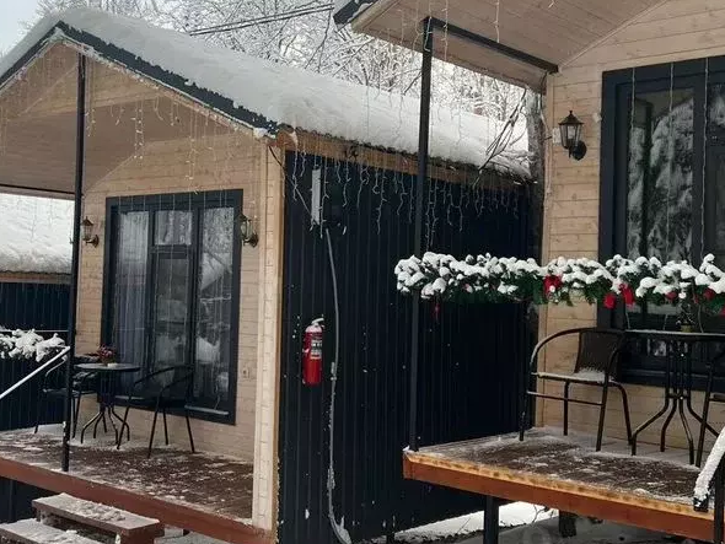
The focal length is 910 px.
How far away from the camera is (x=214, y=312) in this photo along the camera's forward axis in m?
7.29

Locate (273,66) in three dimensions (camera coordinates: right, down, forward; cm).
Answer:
(-64, -148, 649)

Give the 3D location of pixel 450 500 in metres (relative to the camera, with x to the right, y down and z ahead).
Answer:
(0.62, 1.63, 6.67)

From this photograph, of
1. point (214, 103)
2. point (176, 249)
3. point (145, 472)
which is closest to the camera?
point (214, 103)

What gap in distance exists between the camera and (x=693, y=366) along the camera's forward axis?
5.69 meters

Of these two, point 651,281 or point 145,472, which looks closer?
point 651,281

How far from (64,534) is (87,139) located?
3.23 m

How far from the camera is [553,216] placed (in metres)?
6.32

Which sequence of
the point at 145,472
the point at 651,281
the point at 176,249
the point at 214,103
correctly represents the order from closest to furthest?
the point at 651,281
the point at 214,103
the point at 145,472
the point at 176,249

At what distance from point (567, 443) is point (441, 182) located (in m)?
2.00

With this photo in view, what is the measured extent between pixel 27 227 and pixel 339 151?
492cm

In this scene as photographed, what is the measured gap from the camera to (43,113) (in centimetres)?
666

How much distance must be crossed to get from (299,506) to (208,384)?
2.20m

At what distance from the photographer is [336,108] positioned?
567cm

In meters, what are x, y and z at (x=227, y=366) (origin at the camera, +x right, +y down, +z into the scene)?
(-1.07, 0.75, 7.17)

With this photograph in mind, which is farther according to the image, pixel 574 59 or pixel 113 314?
pixel 113 314

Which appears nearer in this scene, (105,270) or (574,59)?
(574,59)

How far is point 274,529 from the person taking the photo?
515cm

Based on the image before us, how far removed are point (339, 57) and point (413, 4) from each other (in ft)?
28.4

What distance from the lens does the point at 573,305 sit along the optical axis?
6.18 metres

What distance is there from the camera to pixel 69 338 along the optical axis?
5.83 metres

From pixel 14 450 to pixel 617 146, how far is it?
4.98 metres

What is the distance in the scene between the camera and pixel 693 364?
18.7 ft
